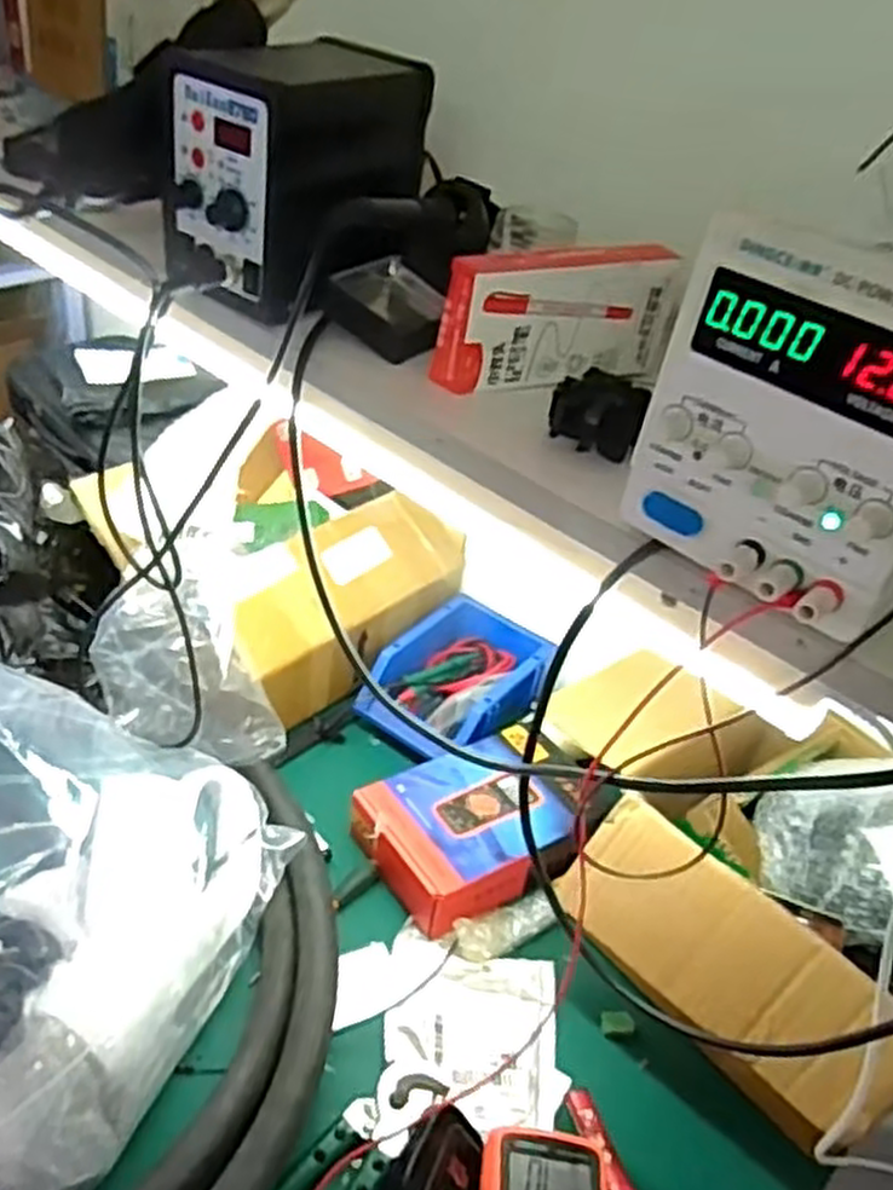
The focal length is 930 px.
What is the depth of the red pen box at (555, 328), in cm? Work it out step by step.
Edge pixels: (438, 324), (673, 308)
True size: about 14.6 cm
Apparent size = sqrt((673 - 438)^2 + (324 - 308)^2) = 236 px
Depth = focal length * true size / apparent size = 930 * 14.6 / 236 = 57.5 cm
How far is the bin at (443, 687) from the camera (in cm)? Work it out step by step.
Edge pixels: (495, 611), (413, 756)
True size: about 17.0 cm
Apparent size = sqrt((495 - 413)^2 + (756 - 611)^2) = 167 px
Depth = focal length * true size / apparent size = 930 * 17.0 / 167 = 94.7 cm
